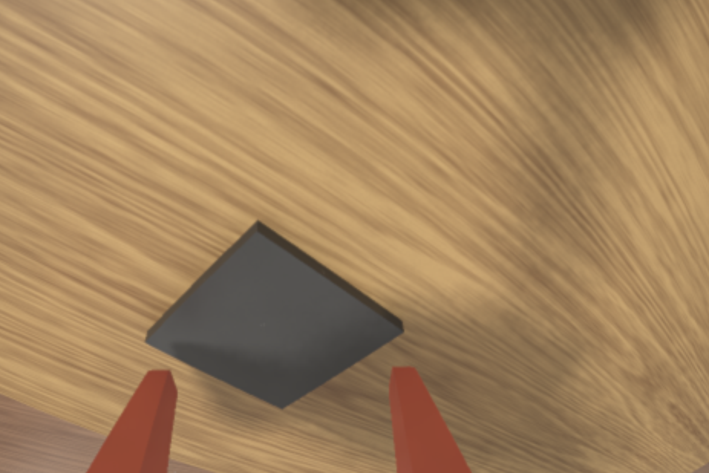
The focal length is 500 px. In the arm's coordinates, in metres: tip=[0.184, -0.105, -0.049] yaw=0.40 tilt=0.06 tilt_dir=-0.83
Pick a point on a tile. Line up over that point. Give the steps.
Tile: pixel (271, 320)
Where the gripper would land: (281, 345)
Error right in the picture: about -0.003 m
Error up in the picture: about 0.012 m
Picture right, in the arm's axes = (cos(yaw), sin(yaw)) = (cos(0.40), sin(0.40)) = (0.921, 0.389)
Picture up, in the arm's axes = (-sin(yaw), cos(yaw)) = (-0.389, 0.921)
Move = error right * picture right + error up * picture up = -0.003 * (0.921, 0.389) + 0.012 * (-0.389, 0.921) = (-0.007, 0.010) m
Goal = tip + move = (0.184, -0.105) + (-0.007, 0.010) = (0.177, -0.095) m
Distance to move = sqrt((-0.007)^2 + 0.010^2) = 0.012 m
Lined up before the move (within 0.02 m)? 0.012 < 0.02, so yes
